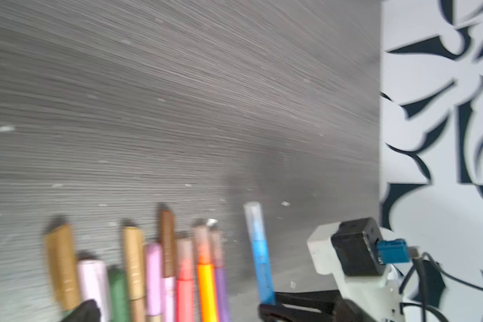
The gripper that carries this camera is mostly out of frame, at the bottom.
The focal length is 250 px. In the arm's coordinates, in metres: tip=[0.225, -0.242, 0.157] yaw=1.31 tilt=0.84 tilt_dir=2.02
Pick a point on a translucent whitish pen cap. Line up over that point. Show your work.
Translucent whitish pen cap: pixel (91, 268)
Spot straight below the gripper: (94, 245)
Gap right in the picture ~ -0.006 m
Gap up in the picture ~ -0.014 m
Picture right, in the arm's axes = (cos(yaw), sin(yaw)) = (cos(1.31), sin(1.31)) = (0.258, 0.966)
Picture up, in the arm's axes = (-sin(yaw), cos(yaw)) = (-0.966, 0.258)
Move = gap right * picture right + gap up * picture up = -0.006 * (0.258, 0.966) + (-0.014) * (-0.966, 0.258) = (0.012, -0.009) m
Target = tip + move = (0.225, -0.242) + (0.012, -0.009) = (0.237, -0.251) m
Distance to move = sqrt(0.012**2 + (-0.009)**2) = 0.015 m
Lined up before moving (within 0.02 m)? 0.015 < 0.02, so yes
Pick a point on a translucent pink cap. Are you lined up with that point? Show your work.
Translucent pink cap: pixel (154, 253)
Spot straight below the gripper: (94, 245)
Gap right in the picture ~ 0.046 m
Gap up in the picture ~ -0.010 m
Picture right, in the arm's axes = (cos(yaw), sin(yaw)) = (cos(1.31), sin(1.31)) = (0.258, 0.966)
Picture up, in the arm's axes = (-sin(yaw), cos(yaw)) = (-0.966, 0.258)
Move = gap right * picture right + gap up * picture up = 0.046 * (0.258, 0.966) + (-0.010) * (-0.966, 0.258) = (0.022, 0.042) m
Target = tip + move = (0.225, -0.242) + (0.022, 0.042) = (0.247, -0.200) m
Distance to move = sqrt(0.022**2 + 0.042**2) = 0.047 m
Lined up (within 0.02 m)? 0.047 >= 0.02, so no
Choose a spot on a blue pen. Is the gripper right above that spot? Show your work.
Blue pen: pixel (254, 213)
Spot straight below the gripper: (94, 245)
Gap right in the picture ~ 0.150 m
Gap up in the picture ~ 0.017 m
Picture right, in the arm's axes = (cos(yaw), sin(yaw)) = (cos(1.31), sin(1.31)) = (0.258, 0.966)
Picture up, in the arm's axes = (-sin(yaw), cos(yaw)) = (-0.966, 0.258)
Move = gap right * picture right + gap up * picture up = 0.150 * (0.258, 0.966) + 0.017 * (-0.966, 0.258) = (0.022, 0.149) m
Target = tip + move = (0.225, -0.242) + (0.022, 0.149) = (0.247, -0.093) m
Distance to move = sqrt(0.022**2 + 0.149**2) = 0.151 m
Lined up (within 0.02 m)? 0.151 >= 0.02, so no
